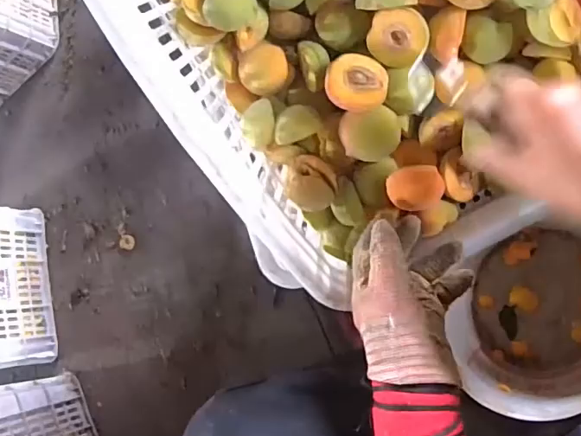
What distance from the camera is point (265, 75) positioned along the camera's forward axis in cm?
44.7

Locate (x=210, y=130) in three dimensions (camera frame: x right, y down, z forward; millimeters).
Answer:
(-68, -72, 435)

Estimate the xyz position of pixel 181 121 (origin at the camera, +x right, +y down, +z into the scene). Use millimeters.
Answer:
(-87, -73, 404)

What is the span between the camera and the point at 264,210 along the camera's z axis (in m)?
0.45

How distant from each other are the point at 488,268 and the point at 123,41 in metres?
0.59

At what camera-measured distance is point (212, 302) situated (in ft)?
3.09

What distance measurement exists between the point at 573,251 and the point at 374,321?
447 mm

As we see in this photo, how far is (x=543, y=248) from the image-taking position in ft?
2.26

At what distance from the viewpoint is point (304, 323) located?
2.835ft

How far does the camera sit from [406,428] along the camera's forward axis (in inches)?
13.14

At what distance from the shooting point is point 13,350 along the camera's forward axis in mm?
980

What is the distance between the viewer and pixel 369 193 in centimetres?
47.7

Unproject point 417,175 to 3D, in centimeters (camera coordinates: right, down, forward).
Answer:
(10.6, -3.6, 43.4)

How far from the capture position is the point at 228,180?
428mm
